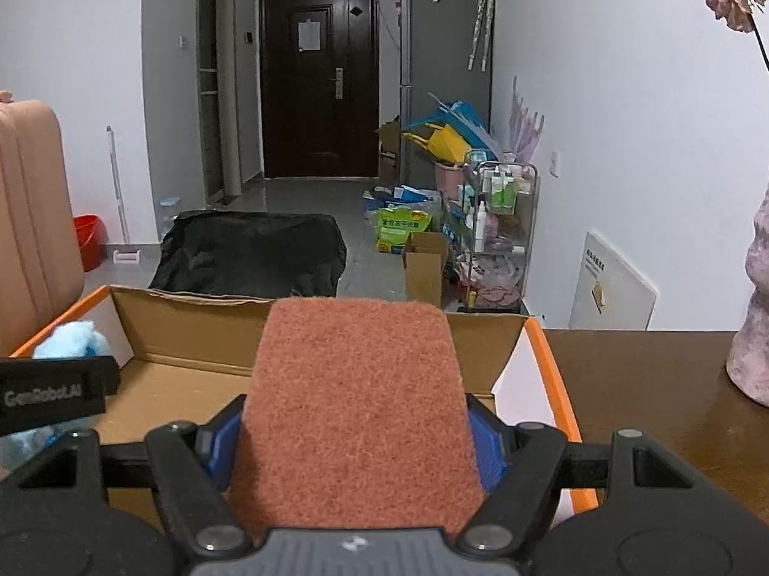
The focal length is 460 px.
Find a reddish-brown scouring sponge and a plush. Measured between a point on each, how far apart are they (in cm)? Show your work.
Reddish-brown scouring sponge: at (356, 394), depth ≈ 12.9 cm
Plush: at (73, 341), depth ≈ 17.9 cm
Gap across the image ≈ 12.9 cm
Depth gap = 17.9 - 12.9 = 5.0 cm
Distance = √(gap across the image² + depth gap²) = √(12.9² + 5.0²) = 13.8 cm
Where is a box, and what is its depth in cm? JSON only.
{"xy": [190, 326], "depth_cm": 33.5}
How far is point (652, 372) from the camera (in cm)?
33.7
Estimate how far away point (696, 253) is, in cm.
68.9
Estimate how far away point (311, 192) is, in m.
4.10
